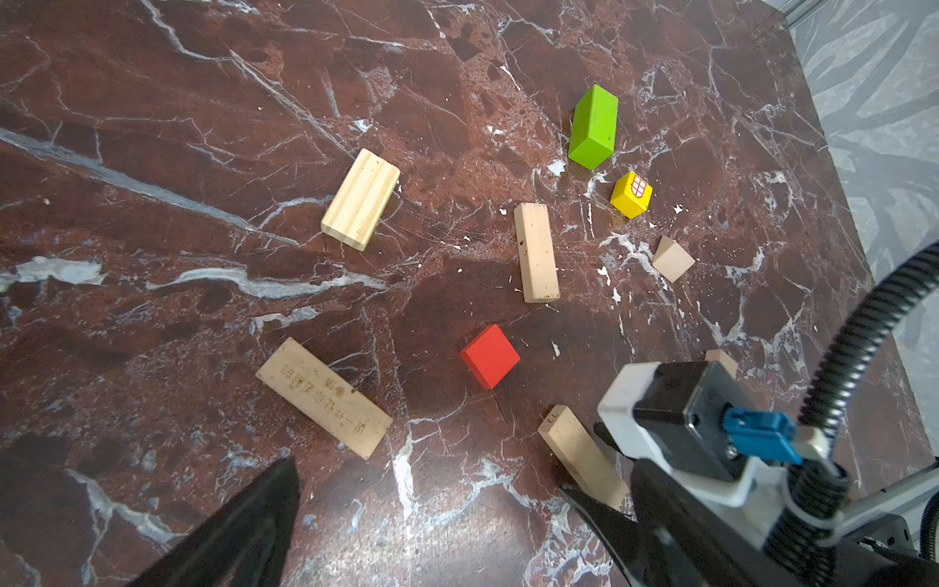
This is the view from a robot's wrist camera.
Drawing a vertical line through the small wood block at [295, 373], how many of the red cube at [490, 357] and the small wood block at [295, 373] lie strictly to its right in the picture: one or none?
one
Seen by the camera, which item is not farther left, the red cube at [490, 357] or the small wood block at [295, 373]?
the red cube
